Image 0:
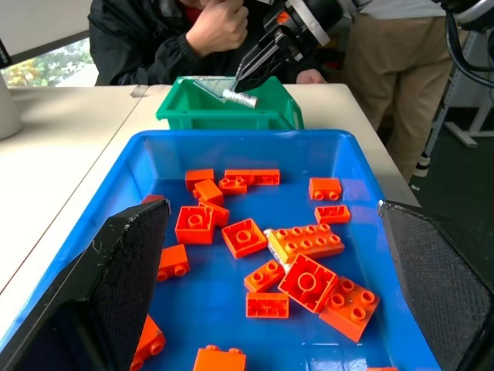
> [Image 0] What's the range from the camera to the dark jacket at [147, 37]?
Roughly 68 centimeters.
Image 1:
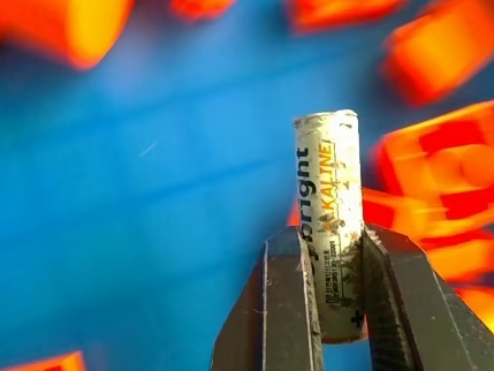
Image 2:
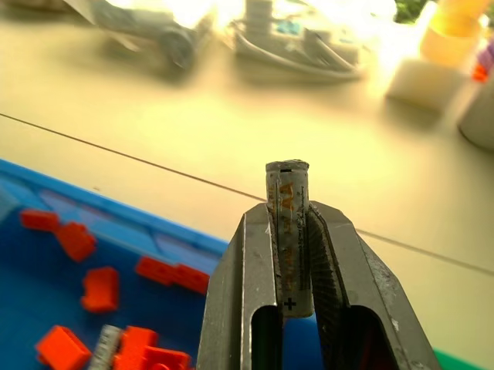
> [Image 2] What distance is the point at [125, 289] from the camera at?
Roughly 21 centimeters.
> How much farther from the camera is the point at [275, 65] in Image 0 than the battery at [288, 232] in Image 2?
23 centimeters.
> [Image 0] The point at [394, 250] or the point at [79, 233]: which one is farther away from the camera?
The point at [79, 233].
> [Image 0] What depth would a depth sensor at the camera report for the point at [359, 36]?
Roughly 89 centimeters.
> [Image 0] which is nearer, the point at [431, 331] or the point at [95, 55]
The point at [431, 331].
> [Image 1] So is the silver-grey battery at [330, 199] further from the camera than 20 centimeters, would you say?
Nope.
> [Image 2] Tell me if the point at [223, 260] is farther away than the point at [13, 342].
Nope.
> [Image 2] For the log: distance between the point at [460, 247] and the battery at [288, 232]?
Roughly 23 centimeters.
